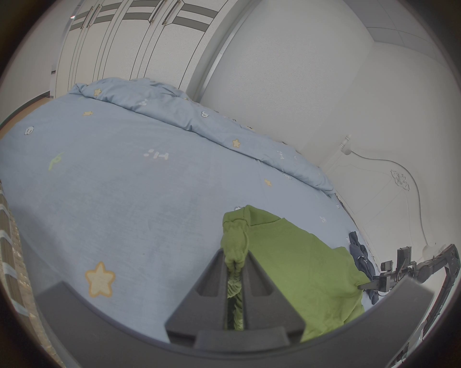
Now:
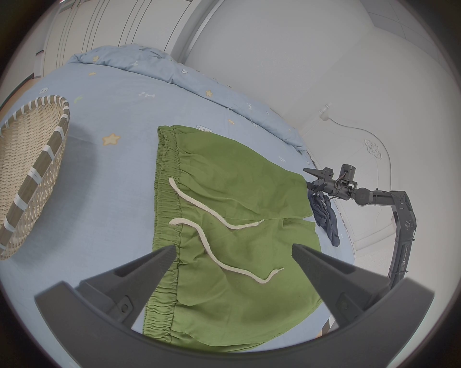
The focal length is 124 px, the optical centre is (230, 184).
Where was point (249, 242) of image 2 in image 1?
out of view
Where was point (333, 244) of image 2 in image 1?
[372, 303]
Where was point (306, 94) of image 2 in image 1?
[322, 127]
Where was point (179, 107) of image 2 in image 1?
[204, 175]
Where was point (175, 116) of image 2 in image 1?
[202, 198]
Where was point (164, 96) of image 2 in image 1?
[182, 155]
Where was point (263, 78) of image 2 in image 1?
[279, 114]
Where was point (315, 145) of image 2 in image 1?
[340, 183]
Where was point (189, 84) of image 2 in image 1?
[212, 132]
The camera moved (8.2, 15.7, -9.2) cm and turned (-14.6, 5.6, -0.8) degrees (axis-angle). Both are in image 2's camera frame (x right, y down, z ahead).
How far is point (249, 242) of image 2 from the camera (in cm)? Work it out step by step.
Same point in image 1: out of view, so can't triangulate
Estimated depth ~ 20.4 cm
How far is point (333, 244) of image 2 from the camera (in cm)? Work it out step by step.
Same point in image 1: (372, 303)
Lens distortion: too large to triangulate
Estimated depth ~ 44.4 cm
